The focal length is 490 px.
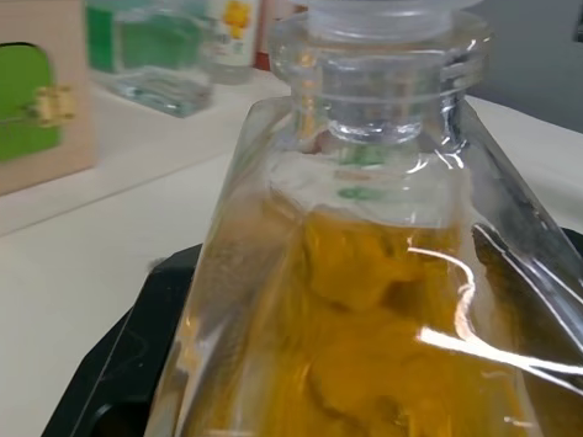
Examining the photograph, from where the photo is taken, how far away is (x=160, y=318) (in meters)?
0.07

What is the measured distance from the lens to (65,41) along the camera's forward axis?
313 mm

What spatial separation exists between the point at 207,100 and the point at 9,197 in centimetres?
22.3

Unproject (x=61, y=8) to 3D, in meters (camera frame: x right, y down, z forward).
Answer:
(-0.142, -0.130, 0.302)

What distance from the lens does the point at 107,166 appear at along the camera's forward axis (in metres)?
0.39

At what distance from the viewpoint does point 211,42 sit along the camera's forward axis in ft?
1.51

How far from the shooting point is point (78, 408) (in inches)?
2.50

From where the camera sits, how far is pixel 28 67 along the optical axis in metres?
0.30

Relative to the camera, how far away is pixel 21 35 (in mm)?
291

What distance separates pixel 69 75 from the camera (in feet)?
1.06

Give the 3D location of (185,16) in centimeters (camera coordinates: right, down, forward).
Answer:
(-10.0, -19.1, 45.8)

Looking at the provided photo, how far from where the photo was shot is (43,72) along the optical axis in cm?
30.8

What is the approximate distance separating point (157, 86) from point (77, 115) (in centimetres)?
14.1

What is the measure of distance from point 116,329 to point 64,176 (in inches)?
12.74

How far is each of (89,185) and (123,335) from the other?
0.32 m

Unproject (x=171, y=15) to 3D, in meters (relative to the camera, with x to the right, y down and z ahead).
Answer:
(-0.111, -0.190, 0.452)
